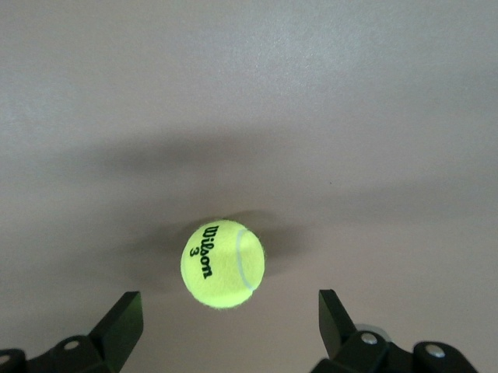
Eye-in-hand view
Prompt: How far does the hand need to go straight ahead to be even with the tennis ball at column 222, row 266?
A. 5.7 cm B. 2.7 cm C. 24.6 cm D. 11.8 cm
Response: A. 5.7 cm

